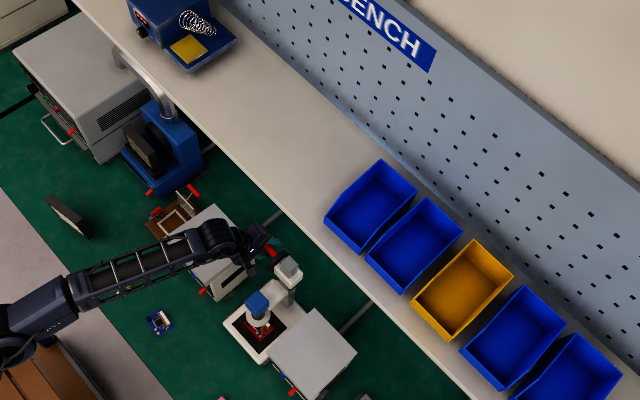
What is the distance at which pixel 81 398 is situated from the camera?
7.408ft

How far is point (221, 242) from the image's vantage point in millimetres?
1273

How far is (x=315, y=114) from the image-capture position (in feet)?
4.021

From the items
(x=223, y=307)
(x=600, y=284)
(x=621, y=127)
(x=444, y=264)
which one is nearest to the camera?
(x=621, y=127)

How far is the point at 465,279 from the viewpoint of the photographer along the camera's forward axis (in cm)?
108.0

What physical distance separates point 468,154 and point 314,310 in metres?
0.728

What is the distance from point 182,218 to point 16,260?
1306mm

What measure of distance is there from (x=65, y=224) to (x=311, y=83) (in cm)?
106.9

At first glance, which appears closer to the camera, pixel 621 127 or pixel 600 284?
pixel 621 127

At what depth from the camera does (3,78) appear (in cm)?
209.0

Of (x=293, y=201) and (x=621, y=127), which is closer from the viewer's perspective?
(x=621, y=127)

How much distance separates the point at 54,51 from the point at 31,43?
8.4 cm

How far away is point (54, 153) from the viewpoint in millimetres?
1969

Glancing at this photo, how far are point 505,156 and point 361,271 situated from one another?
346 millimetres

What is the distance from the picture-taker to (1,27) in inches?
81.64

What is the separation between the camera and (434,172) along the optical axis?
115.2 centimetres

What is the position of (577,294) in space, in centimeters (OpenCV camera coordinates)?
(49.4, 18.1, 104.9)

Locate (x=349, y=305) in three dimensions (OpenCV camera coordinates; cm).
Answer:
(9.8, 34.9, 180.9)

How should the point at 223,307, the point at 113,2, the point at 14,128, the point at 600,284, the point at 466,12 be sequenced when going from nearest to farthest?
1. the point at 466,12
2. the point at 600,284
3. the point at 113,2
4. the point at 223,307
5. the point at 14,128

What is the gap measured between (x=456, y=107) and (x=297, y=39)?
436mm

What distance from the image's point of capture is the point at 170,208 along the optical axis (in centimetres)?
186.7

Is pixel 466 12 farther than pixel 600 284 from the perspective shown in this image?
No

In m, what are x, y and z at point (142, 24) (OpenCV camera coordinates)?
(-0.403, -0.399, 1.243)
